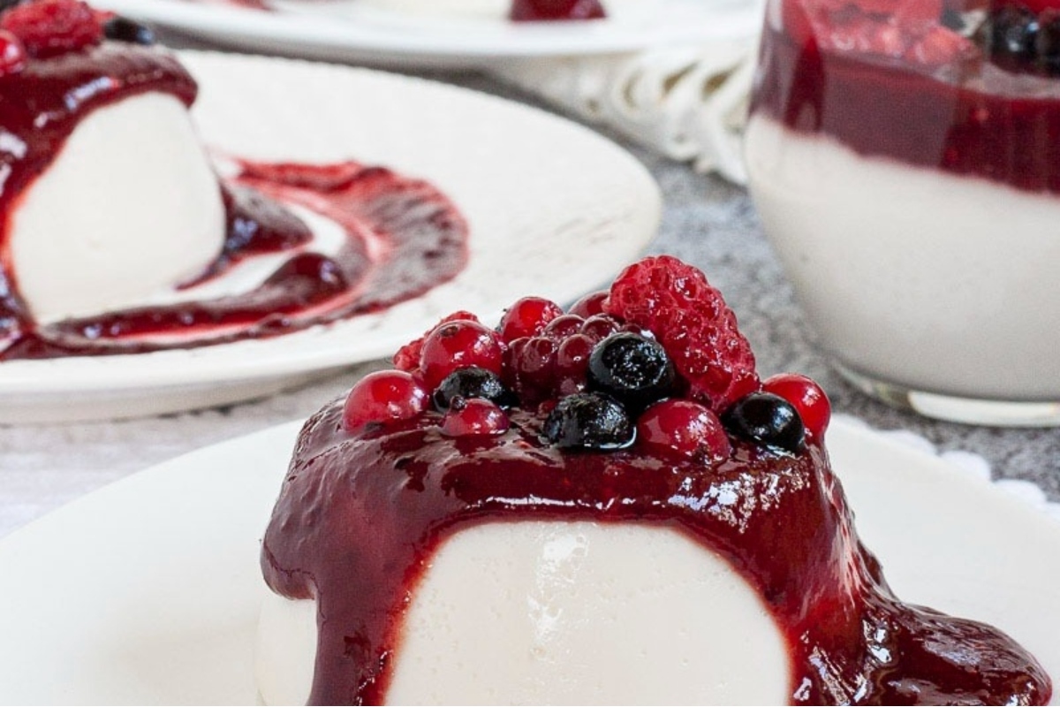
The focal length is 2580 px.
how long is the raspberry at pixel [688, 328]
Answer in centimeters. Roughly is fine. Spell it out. Two centimetres.
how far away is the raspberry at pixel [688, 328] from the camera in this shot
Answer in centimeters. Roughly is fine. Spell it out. Twenty-eight centimetres.
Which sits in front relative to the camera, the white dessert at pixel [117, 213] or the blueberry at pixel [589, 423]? The blueberry.
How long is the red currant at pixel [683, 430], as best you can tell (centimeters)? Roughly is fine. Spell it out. One centimetre.
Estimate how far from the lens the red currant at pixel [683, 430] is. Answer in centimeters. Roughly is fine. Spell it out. Twenty-seven centimetres.
